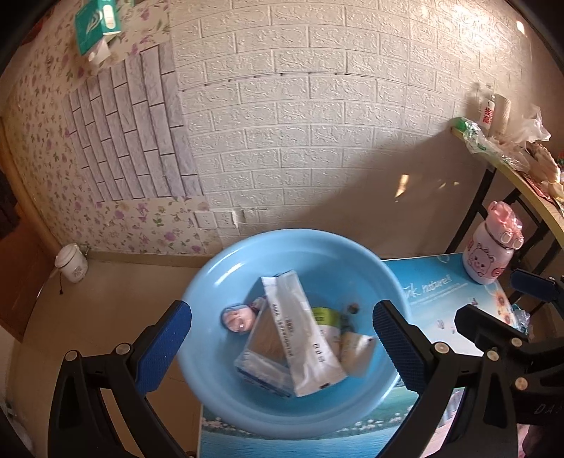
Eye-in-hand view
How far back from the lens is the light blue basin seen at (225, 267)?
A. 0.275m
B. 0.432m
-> A
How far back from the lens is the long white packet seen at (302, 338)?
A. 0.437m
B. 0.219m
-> B
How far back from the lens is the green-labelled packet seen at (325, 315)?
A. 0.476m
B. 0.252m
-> B
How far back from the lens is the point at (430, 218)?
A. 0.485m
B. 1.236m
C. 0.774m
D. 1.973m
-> C
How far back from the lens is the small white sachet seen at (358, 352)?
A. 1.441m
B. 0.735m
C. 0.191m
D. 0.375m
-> C
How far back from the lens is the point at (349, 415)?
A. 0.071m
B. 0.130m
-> B
